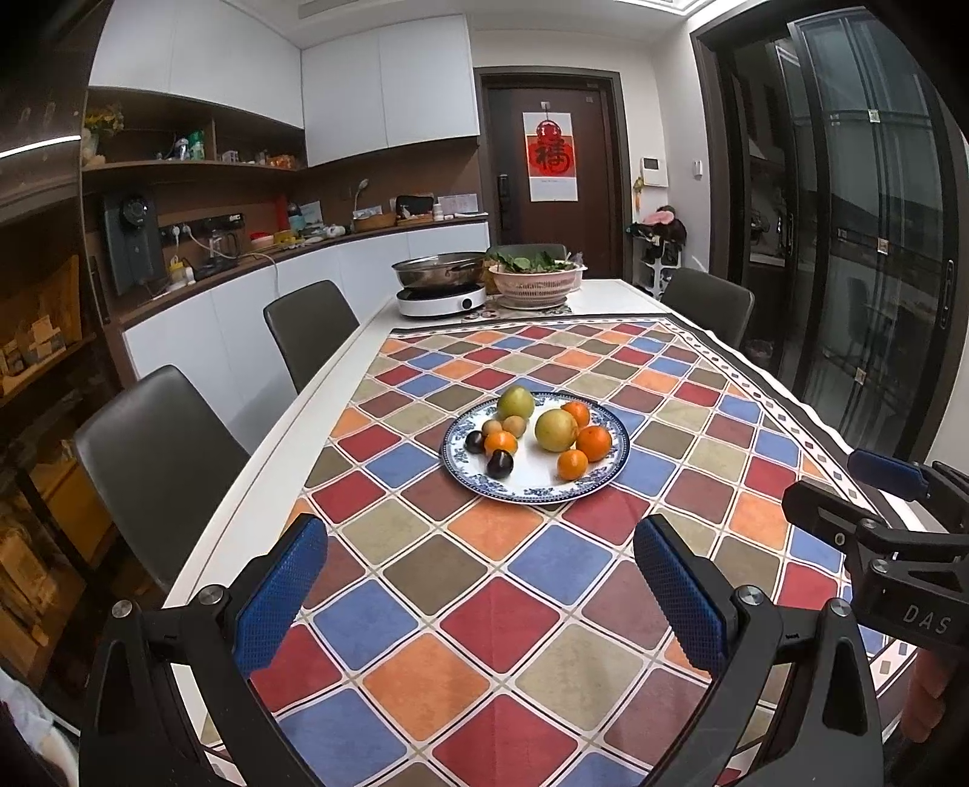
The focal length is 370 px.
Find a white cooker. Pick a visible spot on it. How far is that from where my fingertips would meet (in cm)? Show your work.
Where the fingertips would meet: pixel (479, 508), depth ≈ 13.1 cm
White cooker: pixel (441, 299), depth ≈ 92.0 cm
Forward = object depth - fingertip depth = 92.0 - 13.1 = 78.9 cm
Right of the fingertips ≈ -9.8 cm
Down from the fingertips ≈ -32.2 cm
Distance = sqrt(forward^2 + right^2 + down^2) = sqrt(78.9^2 + (-9.8)^2 + (-32.2)^2) = 85.8 cm
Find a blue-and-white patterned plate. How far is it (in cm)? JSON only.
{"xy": [612, 469], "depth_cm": 37.5}
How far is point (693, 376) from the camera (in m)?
0.568
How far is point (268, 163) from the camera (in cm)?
157.6
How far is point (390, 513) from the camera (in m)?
0.368
